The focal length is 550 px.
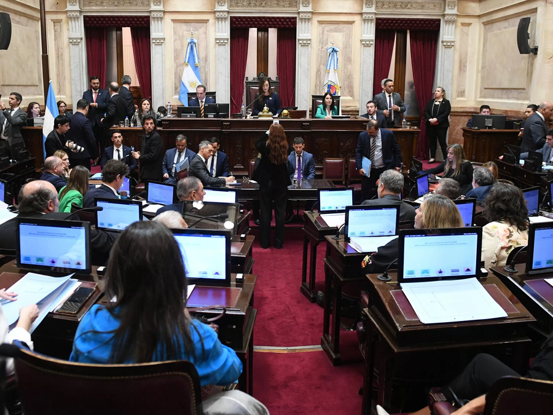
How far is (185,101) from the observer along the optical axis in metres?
12.0

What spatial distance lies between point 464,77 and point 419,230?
1069 centimetres

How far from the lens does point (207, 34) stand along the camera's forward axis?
1202cm

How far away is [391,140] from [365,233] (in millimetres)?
3967

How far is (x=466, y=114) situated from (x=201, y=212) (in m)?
9.81

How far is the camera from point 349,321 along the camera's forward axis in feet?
15.3

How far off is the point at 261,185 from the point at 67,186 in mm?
2361

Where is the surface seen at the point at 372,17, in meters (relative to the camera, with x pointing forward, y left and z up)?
(12.05, -2.08, 4.12)

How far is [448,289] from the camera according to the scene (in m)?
2.82

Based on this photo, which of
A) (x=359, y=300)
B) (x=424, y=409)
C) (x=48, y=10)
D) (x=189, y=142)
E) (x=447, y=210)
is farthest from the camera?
(x=48, y=10)

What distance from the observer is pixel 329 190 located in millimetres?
5492

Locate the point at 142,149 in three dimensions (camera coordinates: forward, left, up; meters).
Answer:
(7.88, 1.92, 0.83)

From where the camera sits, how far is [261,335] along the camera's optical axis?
441 centimetres

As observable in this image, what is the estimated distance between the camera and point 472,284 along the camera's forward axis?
2872mm

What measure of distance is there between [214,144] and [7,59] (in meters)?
5.53

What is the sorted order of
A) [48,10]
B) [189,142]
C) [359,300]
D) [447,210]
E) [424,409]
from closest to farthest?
[424,409]
[447,210]
[359,300]
[189,142]
[48,10]

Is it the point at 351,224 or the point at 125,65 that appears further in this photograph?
the point at 125,65

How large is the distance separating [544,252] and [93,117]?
361 inches

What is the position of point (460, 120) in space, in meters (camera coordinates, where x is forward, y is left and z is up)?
(12.51, -4.12, 1.94)

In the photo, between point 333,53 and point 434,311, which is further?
point 333,53

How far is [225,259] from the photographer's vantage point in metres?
2.89

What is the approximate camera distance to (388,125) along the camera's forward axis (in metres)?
10.6

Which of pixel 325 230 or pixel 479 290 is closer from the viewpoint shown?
pixel 479 290
